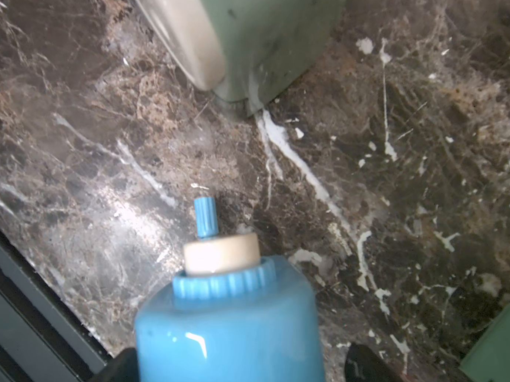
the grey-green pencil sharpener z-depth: 74 millimetres
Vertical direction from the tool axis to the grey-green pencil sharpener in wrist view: Up
